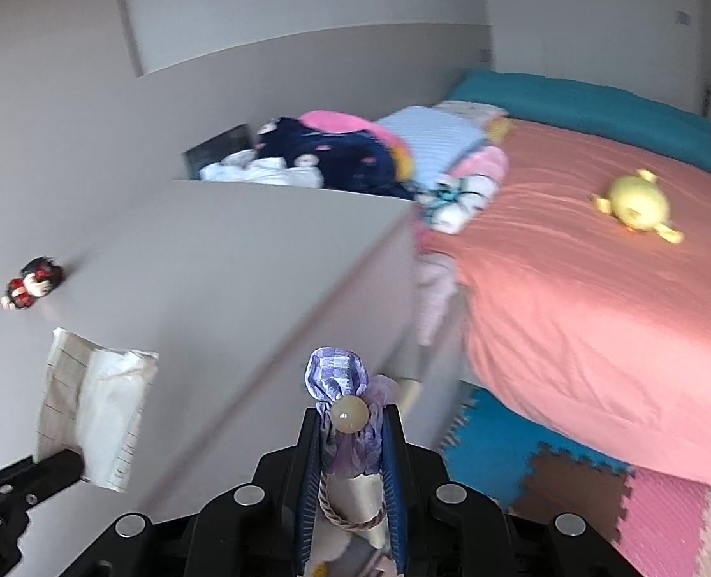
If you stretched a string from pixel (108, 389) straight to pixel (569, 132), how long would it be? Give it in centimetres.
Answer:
about 186.0 cm
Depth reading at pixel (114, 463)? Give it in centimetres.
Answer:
about 15.3 cm
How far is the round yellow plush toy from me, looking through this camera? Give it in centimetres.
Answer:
about 81.0 cm
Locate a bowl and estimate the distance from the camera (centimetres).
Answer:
This photo doesn't show any bowl.
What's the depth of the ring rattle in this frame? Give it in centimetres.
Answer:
I can't tell, because I don't see any ring rattle.
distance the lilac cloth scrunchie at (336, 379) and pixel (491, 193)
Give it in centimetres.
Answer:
about 97.0 cm
